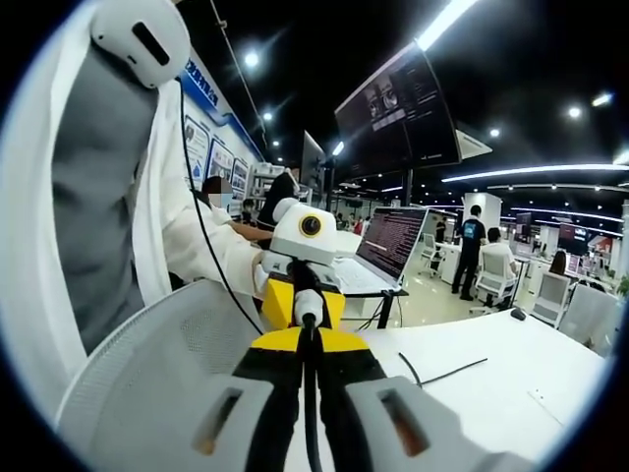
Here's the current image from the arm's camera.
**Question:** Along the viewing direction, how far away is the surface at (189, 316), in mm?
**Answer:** 206 mm

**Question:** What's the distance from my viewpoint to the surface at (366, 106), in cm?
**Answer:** 62.2 cm

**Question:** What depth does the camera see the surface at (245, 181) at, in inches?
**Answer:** 141.9 in

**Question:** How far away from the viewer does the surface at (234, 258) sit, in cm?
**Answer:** 29.1 cm

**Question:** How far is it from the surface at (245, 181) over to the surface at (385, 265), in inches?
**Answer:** 139.2 in

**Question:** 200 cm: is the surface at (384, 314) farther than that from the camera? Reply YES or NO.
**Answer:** NO

